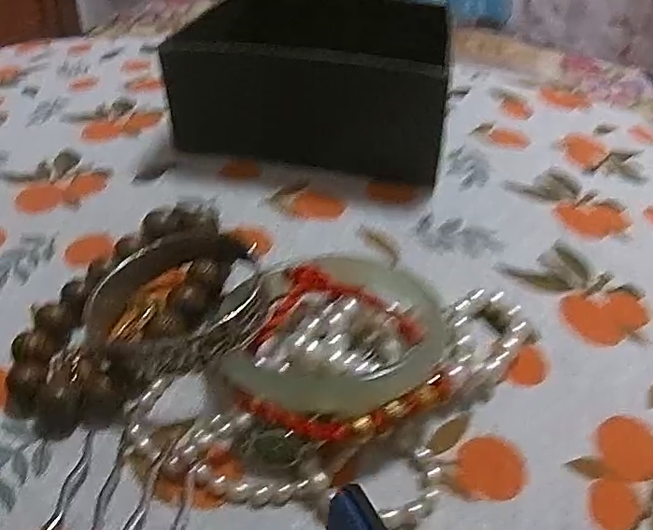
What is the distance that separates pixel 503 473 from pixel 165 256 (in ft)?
0.430

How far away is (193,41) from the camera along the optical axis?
0.890 feet

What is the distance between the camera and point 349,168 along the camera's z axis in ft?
0.856

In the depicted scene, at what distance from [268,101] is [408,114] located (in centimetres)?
6.1

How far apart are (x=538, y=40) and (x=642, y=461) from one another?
212.6cm

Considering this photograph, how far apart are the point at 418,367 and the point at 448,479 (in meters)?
0.032

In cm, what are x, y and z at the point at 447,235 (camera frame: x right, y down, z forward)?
(5.0, -1.3, 23.3)

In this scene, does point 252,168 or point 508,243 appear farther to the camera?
point 252,168

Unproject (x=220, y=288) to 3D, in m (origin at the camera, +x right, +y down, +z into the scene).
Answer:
(-0.036, 0.008, 0.192)

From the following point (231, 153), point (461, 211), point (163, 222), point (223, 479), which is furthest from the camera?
point (231, 153)

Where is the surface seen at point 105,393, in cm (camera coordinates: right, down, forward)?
(-6.3, 3.7, 15.4)

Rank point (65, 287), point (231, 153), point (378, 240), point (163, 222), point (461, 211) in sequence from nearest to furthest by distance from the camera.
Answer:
point (65, 287) < point (163, 222) < point (378, 240) < point (461, 211) < point (231, 153)

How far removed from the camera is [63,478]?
13.8cm

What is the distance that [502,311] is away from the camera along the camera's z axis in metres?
0.201

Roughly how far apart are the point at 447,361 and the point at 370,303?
0.099ft

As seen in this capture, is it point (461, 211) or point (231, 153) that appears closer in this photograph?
point (461, 211)

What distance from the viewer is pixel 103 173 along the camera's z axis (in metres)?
0.260

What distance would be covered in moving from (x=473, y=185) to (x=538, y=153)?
0.063 m

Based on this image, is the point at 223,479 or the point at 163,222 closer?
the point at 223,479

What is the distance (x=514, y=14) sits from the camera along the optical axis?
1924mm

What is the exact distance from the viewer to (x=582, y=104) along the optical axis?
0.357m

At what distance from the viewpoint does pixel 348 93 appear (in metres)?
0.236

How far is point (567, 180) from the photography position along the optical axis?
0.917 ft
